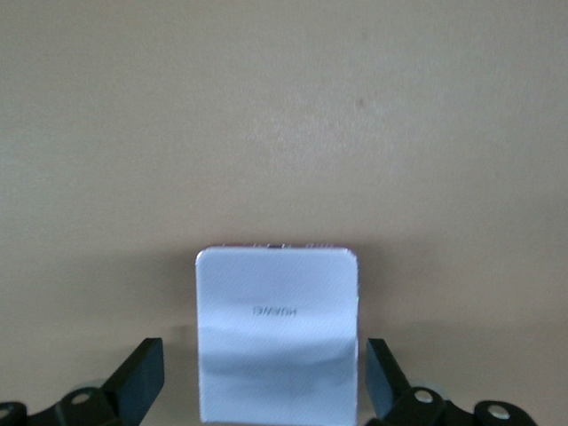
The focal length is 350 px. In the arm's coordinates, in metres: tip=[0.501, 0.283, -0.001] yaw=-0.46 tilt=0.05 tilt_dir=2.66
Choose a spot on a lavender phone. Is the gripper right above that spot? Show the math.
Lavender phone: pixel (277, 333)
Going straight down, the gripper lands at: (265, 346)
Error right in the image ~ 0.006 m
Error up in the image ~ 0.010 m
Image right, in the arm's axes = (cos(yaw), sin(yaw)) = (cos(-0.46), sin(-0.46)) = (0.896, -0.444)
Image up, in the arm's axes = (-sin(yaw), cos(yaw)) = (0.444, 0.896)
Move = error right * image right + error up * image up = 0.006 * (0.896, -0.444) + 0.010 * (0.444, 0.896) = (0.010, 0.006) m
New position = tip + move = (0.501, 0.283) + (0.010, 0.006) = (0.511, 0.289) m
Length of the move = sqrt(0.010**2 + 0.006**2) = 0.012 m
Lined up (within 0.02 m)? 0.012 < 0.02, so yes
